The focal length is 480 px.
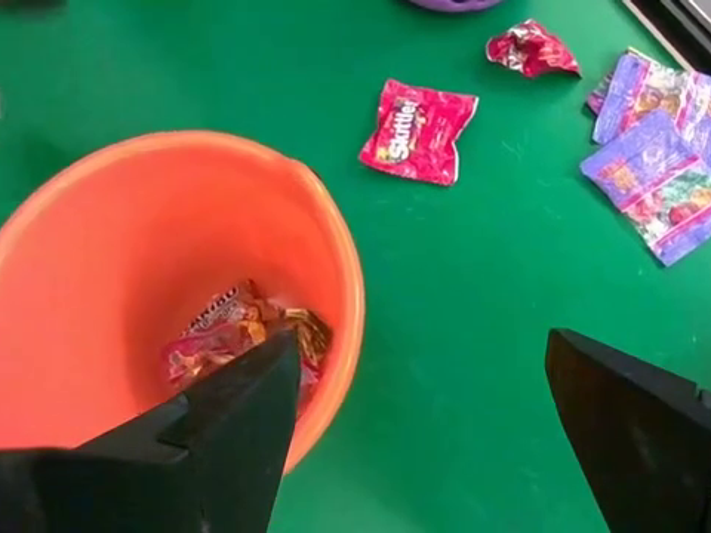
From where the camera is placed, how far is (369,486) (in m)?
0.30

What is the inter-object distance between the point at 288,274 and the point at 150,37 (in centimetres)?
27.5

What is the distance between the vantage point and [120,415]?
266 millimetres

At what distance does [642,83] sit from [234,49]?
329 mm

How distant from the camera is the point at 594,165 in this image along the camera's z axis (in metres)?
0.34

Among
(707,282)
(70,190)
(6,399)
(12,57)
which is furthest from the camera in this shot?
(12,57)

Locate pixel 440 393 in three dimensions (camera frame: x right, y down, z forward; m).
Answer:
(0.056, 0.082, 0.310)

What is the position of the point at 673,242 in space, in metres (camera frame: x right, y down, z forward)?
(0.222, -0.017, 0.323)

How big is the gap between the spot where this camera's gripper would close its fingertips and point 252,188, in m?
0.16

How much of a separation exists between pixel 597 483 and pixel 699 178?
0.33 m

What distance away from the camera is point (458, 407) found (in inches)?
12.06

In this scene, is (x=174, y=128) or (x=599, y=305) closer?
(x=599, y=305)

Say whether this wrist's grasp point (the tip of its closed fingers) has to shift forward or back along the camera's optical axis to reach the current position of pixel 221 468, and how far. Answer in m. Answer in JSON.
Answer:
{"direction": "back", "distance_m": 0.041}

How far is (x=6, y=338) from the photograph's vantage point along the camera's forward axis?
0.714 ft

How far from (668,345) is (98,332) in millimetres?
350

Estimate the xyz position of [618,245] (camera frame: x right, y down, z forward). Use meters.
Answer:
(0.186, -0.015, 0.330)

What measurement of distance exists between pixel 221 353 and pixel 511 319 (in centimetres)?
19.1

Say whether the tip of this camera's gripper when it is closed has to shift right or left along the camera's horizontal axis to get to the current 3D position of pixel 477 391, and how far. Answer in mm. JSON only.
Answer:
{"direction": "right", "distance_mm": 62}

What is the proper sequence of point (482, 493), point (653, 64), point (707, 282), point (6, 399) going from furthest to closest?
1. point (653, 64)
2. point (707, 282)
3. point (482, 493)
4. point (6, 399)

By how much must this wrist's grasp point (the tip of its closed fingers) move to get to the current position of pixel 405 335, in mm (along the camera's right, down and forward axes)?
(16, 28, 217)

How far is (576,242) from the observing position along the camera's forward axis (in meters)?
0.33

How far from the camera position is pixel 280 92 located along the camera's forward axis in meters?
0.40

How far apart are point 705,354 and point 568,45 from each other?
261 mm

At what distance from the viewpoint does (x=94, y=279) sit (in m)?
0.26

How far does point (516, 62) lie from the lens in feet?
1.22

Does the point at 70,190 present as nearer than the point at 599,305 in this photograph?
Yes

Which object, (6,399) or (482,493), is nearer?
(6,399)
